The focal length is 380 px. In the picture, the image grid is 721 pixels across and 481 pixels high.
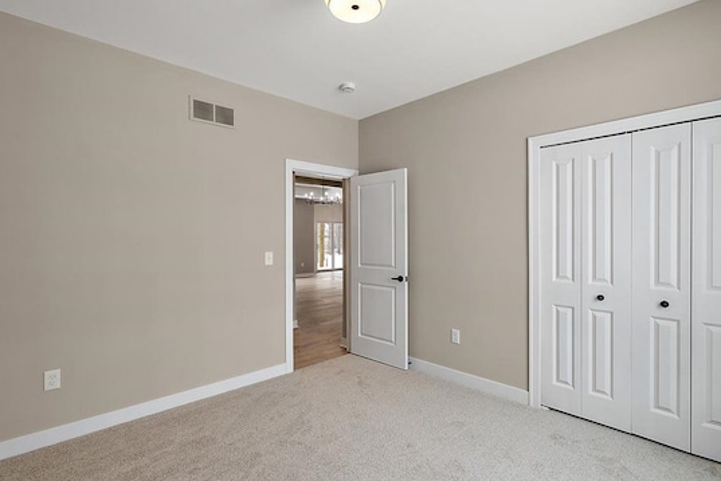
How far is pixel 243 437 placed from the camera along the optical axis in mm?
2598

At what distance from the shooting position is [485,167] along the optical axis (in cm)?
329

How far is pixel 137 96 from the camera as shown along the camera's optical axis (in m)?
2.99

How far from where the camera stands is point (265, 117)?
3709mm

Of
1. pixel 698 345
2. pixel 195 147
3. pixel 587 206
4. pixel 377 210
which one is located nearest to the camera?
pixel 698 345

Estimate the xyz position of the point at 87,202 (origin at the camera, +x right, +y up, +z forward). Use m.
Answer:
(-1.90, 0.27, 2.77)

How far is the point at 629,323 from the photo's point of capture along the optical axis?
247 cm

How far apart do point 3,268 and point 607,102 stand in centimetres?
407

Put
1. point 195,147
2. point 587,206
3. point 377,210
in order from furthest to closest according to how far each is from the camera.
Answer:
point 377,210, point 195,147, point 587,206

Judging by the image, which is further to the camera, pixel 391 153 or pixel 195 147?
pixel 391 153

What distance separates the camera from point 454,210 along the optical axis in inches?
139

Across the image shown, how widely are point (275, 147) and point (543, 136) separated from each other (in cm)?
241

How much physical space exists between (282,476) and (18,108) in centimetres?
279

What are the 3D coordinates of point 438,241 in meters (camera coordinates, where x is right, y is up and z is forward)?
(0.76, -0.01, 3.67)

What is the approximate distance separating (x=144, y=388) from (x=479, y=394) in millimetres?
2702

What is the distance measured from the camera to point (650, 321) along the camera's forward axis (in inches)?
93.5

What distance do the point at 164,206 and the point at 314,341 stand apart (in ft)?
8.55

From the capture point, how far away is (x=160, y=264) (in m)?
3.09

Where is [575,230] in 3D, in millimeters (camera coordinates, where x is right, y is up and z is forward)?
(1583, 75, 2725)

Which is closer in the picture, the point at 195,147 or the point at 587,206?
the point at 587,206

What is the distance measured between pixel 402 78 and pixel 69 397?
3471 mm

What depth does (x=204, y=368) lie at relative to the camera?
3303mm

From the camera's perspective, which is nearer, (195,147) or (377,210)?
(195,147)
